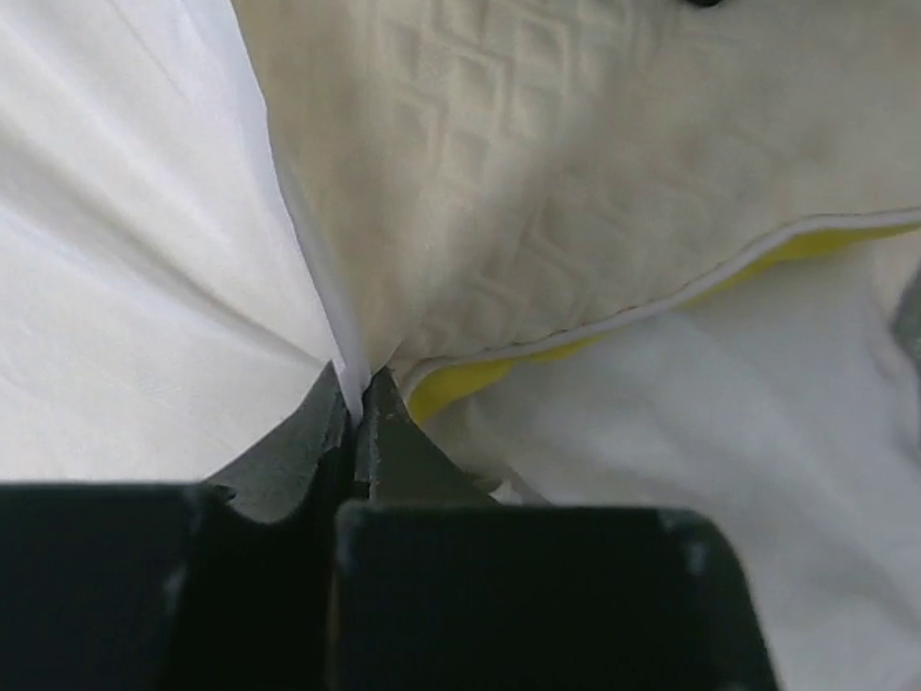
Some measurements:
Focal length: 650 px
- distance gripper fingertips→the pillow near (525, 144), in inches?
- 2.5 inches.
